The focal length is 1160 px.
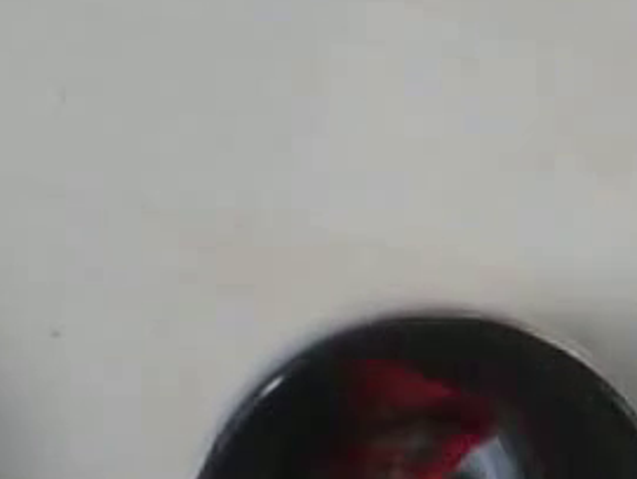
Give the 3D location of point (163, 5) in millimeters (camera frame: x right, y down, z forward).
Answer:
(-30, -45, 233)

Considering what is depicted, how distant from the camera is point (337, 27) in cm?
23.1

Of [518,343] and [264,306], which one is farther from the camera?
[264,306]

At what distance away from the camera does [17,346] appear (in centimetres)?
22.8

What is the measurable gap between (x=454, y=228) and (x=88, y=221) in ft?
0.230

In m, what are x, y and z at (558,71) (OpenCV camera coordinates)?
(0.048, -0.034, 0.228)

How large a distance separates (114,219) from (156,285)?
1.5 centimetres

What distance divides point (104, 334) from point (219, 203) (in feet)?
0.108

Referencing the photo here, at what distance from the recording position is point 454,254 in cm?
22.6

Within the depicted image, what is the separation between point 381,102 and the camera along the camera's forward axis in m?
0.229

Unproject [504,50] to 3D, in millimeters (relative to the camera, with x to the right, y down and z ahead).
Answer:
(37, -38, 229)

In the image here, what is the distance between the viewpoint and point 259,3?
23.2 centimetres

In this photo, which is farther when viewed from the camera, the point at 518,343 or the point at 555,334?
the point at 555,334

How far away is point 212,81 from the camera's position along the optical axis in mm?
231

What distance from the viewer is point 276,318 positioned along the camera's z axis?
8.91 inches

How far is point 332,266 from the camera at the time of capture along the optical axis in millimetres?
227

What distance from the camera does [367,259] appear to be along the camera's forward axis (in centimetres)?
22.6

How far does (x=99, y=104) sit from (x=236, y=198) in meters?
0.031

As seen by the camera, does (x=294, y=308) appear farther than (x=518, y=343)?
Yes

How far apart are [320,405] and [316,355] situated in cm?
2.0
